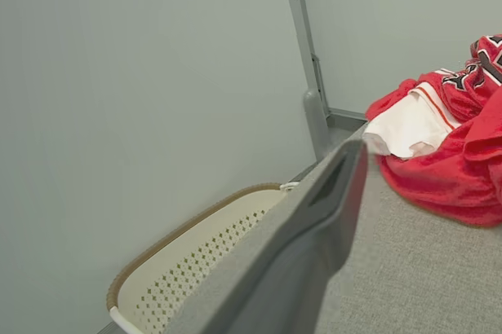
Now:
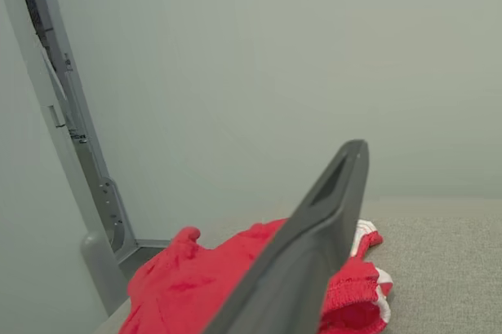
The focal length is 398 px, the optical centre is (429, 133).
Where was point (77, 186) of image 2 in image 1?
[304, 50]
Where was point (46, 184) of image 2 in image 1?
[286, 44]
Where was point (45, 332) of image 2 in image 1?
[277, 156]
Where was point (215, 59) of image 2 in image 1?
out of view
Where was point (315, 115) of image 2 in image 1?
[492, 13]
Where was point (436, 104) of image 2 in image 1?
out of view
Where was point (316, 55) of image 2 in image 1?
out of view
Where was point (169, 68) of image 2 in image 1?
out of view
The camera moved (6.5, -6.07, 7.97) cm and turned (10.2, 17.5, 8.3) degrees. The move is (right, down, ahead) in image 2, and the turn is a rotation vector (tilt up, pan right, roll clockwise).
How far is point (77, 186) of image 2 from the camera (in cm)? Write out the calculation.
Match in image 1: (304, 50)
Lens distortion: too large to triangulate
Depth ~ 60.1 cm
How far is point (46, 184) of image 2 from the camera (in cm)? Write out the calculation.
Match in image 1: (286, 44)
Lens distortion: too large to triangulate
Depth ~ 54.9 cm
